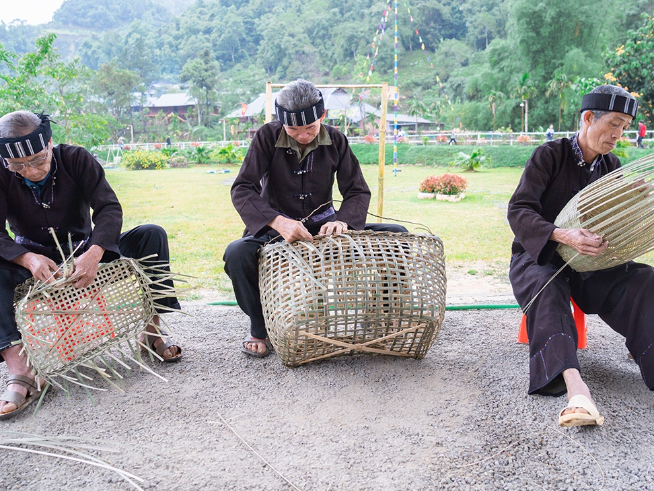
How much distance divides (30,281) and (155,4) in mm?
33819

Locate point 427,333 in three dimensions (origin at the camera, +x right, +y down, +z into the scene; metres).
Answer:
(0.40, 0.35, 2.19)

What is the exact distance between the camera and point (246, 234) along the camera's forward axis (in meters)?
2.58

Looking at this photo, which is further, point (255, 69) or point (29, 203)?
point (255, 69)

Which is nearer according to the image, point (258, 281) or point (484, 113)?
point (258, 281)

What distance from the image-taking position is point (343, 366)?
2274 millimetres

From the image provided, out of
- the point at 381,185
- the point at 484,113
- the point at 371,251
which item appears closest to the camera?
the point at 371,251

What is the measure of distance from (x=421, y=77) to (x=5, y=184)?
28298 millimetres

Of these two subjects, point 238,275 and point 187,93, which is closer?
point 238,275

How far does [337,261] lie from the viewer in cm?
208

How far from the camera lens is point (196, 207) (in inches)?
312

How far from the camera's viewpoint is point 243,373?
7.46 feet

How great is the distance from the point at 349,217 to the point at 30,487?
4.97 ft

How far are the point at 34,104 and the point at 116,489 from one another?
7.72m

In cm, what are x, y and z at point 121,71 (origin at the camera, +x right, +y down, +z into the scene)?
(-734, -624, 2008)

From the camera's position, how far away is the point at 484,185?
33.0 feet

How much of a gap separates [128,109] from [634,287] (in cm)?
2119

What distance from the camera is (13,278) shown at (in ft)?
7.08

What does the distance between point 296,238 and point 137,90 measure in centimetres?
2167

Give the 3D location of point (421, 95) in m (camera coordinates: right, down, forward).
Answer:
(4.80, -7.57, 27.68)

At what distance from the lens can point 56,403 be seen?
6.70 ft

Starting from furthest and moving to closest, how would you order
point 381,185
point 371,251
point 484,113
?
1. point 484,113
2. point 381,185
3. point 371,251

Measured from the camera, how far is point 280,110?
232 cm
